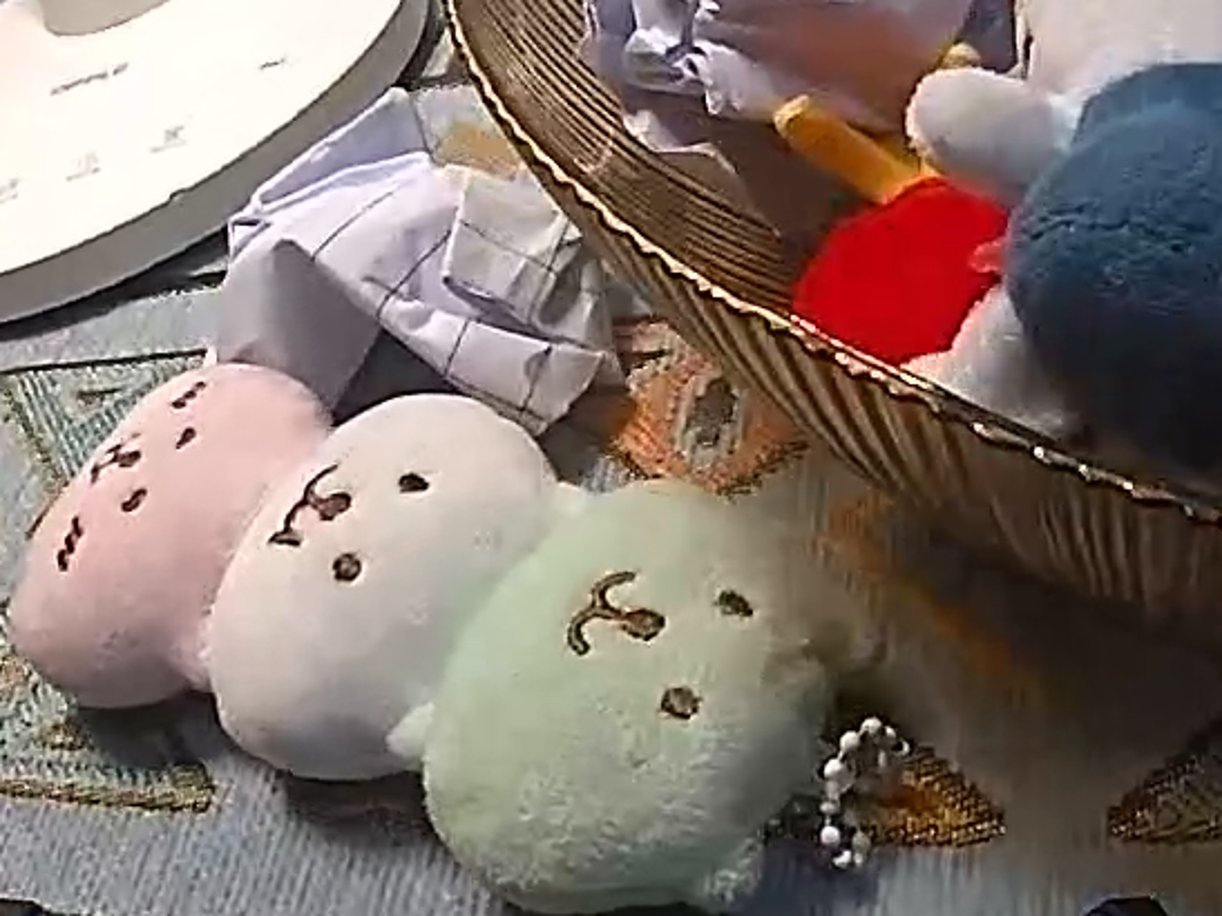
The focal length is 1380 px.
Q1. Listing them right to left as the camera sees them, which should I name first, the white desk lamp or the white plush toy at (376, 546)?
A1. the white plush toy

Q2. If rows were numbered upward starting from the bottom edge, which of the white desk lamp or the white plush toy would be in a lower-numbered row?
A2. the white plush toy

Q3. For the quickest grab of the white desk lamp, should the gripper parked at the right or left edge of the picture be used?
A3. left

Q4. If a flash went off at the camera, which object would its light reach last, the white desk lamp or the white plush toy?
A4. the white desk lamp

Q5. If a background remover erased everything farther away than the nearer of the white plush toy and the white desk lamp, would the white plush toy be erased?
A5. no

